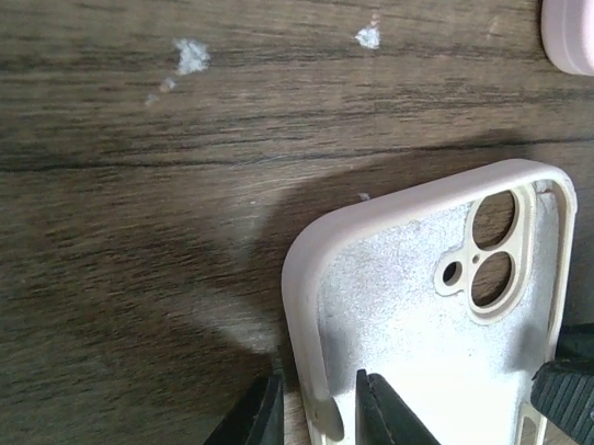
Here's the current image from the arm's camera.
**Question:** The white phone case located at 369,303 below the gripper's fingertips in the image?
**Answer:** No.

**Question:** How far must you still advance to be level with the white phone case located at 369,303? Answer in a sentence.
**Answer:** The fingertips would draw even with the white phone case located at 369,303 after a forward move of 1.0 centimeters.

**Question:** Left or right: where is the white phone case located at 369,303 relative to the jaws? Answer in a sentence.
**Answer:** Relative to the end effector, the white phone case located at 369,303 falls on the right.

